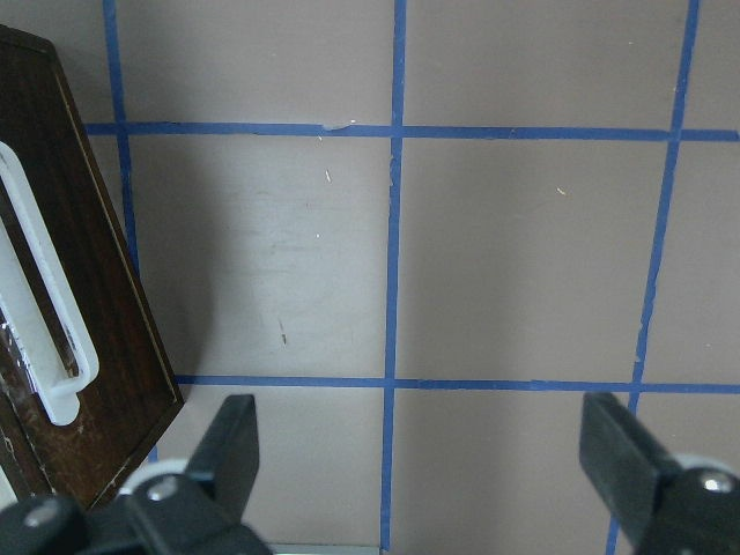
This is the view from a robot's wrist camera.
- Say the depth of the spot at pixel (131,352). Roughly is fine. Answer in a sentence.
- I'd say 457 millimetres.
- From the spot at pixel (342,137), how far is the spot at pixel (169,330)? Roughly is fine. Tell me briefly.
- ~244 millimetres
- Distance between the spot at pixel (380,526) and the spot at pixel (322,49) please
Roughly is fine. Tell me briefly.
- approx 470 millimetres
- Which is closer: the spot at pixel (471,34), the spot at pixel (169,330)? Answer in a sentence.
- I'd say the spot at pixel (471,34).
